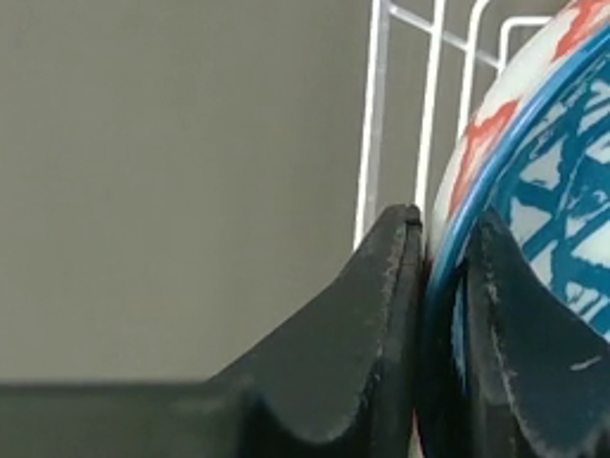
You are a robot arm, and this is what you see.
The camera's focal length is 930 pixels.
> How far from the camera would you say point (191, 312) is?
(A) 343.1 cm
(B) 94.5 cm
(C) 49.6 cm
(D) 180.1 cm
C
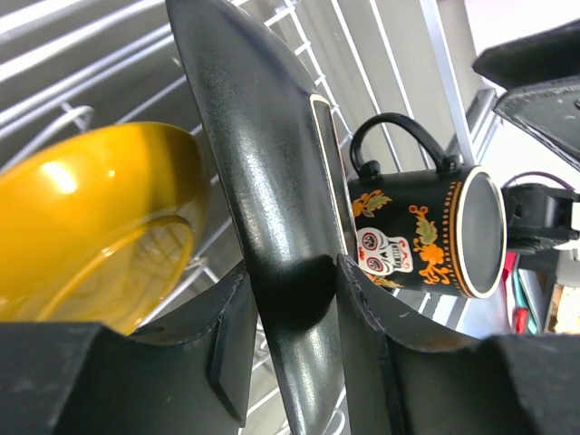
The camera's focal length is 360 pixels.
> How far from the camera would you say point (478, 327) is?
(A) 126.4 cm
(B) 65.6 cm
B
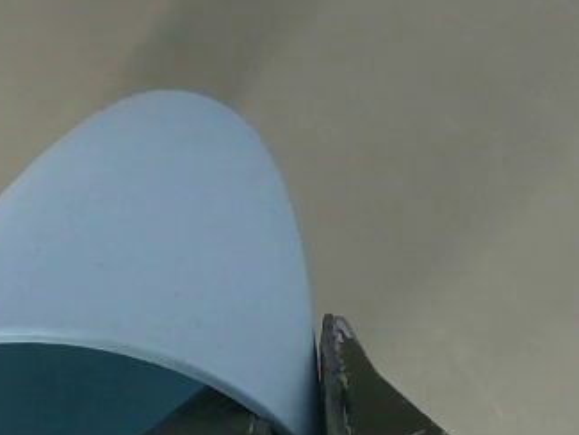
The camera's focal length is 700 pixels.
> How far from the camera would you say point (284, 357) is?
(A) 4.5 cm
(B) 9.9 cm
B
